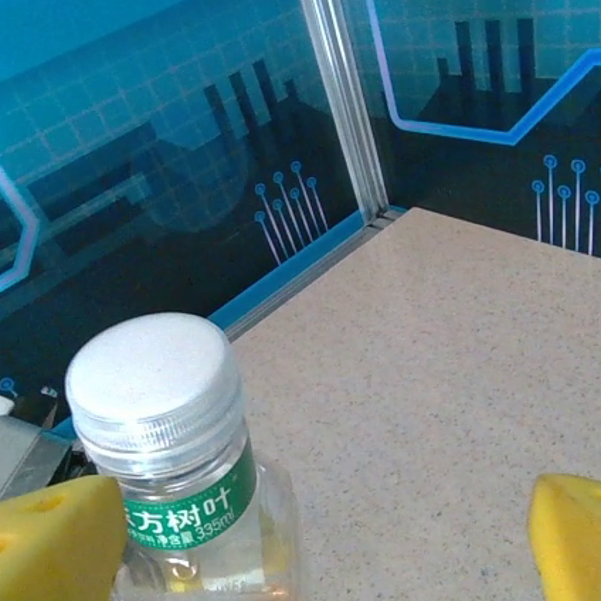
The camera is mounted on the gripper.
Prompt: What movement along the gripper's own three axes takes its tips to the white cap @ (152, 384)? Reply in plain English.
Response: Approximately 0.038 m left, 0.000 m up and 0.034 m forward.

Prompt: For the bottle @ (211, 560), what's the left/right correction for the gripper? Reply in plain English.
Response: My estimate is 0.028 m left.

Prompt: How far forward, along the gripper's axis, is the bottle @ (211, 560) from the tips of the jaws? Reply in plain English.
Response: 0.029 m ahead.

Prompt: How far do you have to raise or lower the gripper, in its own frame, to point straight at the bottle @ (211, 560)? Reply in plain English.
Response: The TCP, moving up or down in the end effector's frame to center on the bottle @ (211, 560), needs to go 0.050 m down.

